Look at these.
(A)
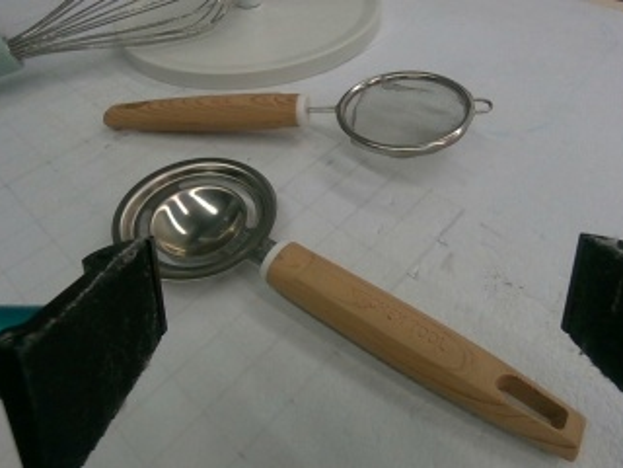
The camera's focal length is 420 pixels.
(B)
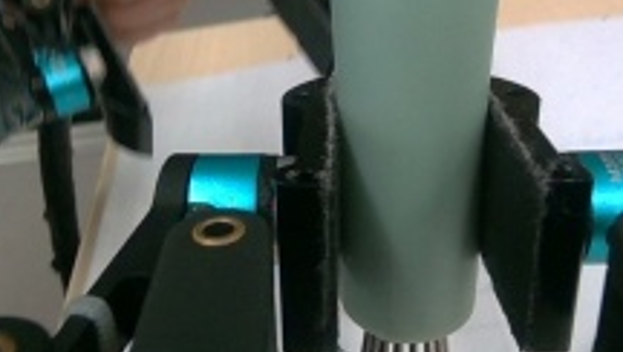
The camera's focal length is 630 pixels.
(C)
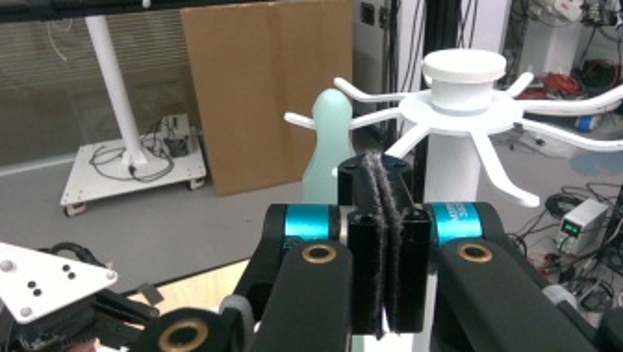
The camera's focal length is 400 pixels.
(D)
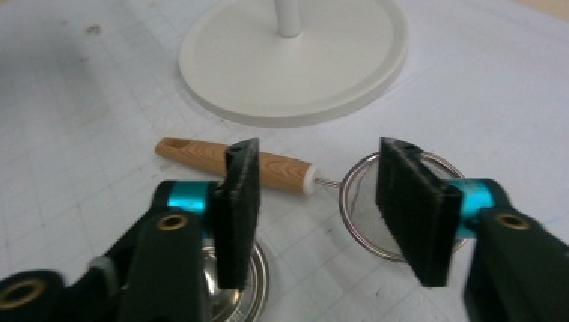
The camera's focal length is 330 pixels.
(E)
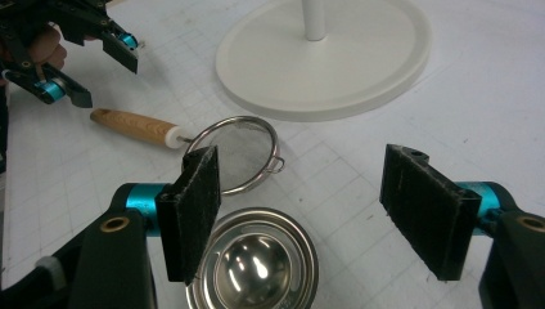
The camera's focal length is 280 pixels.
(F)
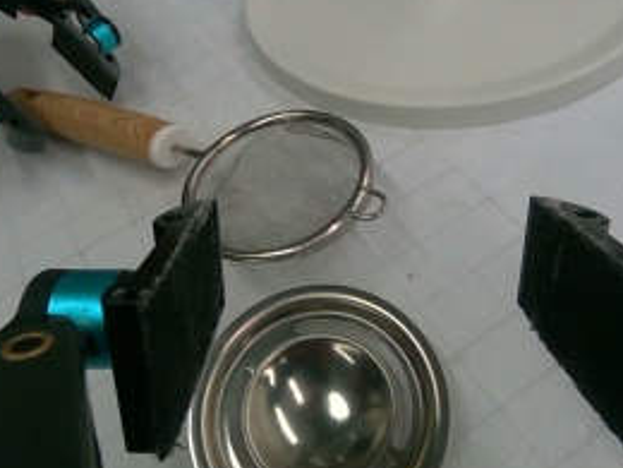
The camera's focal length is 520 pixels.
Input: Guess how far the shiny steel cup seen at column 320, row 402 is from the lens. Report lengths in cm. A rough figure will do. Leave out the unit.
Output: 15
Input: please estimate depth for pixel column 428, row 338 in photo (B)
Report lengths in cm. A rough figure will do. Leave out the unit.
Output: 11
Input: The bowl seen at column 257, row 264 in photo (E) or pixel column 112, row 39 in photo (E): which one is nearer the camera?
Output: bowl seen at column 257, row 264 in photo (E)
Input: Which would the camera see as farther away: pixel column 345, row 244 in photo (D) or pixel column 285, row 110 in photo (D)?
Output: pixel column 285, row 110 in photo (D)
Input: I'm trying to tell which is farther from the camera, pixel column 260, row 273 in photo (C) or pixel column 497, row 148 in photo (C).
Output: pixel column 497, row 148 in photo (C)
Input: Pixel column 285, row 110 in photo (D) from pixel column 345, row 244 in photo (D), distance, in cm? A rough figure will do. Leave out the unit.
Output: 10
